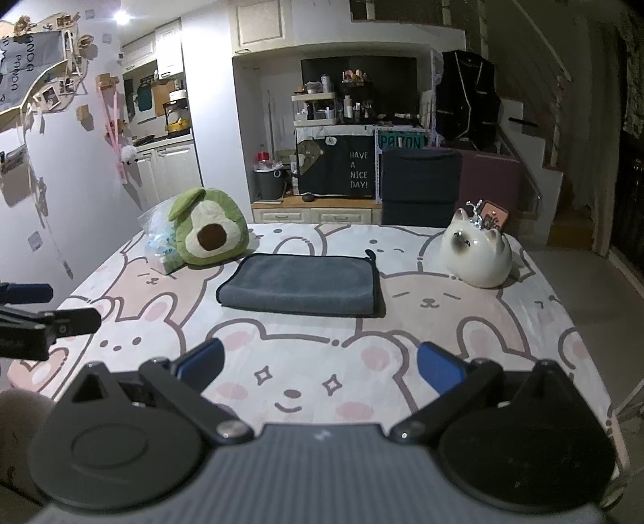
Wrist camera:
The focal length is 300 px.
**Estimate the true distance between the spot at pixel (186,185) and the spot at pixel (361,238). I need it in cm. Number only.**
225.2

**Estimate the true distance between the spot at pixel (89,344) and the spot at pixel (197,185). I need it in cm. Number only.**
225.5

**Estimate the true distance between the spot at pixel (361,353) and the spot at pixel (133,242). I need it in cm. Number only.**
81.0

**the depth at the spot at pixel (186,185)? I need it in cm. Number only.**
242.7

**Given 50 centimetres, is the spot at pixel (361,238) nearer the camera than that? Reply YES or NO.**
NO.

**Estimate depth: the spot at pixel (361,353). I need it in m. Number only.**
0.441

